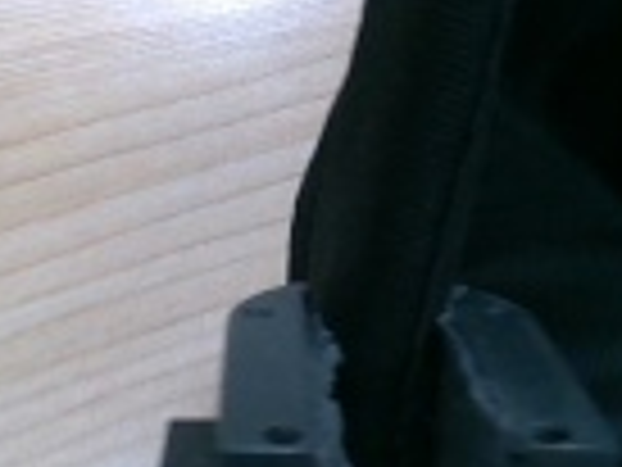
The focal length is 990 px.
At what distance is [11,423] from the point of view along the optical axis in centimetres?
17.0

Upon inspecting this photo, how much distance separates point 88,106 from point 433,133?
147mm

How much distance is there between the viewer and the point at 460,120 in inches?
3.37

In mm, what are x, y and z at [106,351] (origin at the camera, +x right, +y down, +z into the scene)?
(-39, 22, 183)

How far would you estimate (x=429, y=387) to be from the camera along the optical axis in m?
0.094

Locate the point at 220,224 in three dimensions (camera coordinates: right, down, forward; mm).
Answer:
(-19, -2, 207)

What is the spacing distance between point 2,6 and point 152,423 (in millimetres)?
113

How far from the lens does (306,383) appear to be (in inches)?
3.37

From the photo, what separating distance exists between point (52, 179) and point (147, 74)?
0.126 ft

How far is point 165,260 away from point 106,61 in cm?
5.7

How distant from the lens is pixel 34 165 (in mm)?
206

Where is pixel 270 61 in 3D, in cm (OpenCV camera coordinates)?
(-1.0, -4.1, 24.0)

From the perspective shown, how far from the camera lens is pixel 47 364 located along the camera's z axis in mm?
179

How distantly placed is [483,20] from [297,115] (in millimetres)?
148

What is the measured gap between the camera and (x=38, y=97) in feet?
0.713

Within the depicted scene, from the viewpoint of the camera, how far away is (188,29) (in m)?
0.241

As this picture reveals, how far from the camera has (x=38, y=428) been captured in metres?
0.171
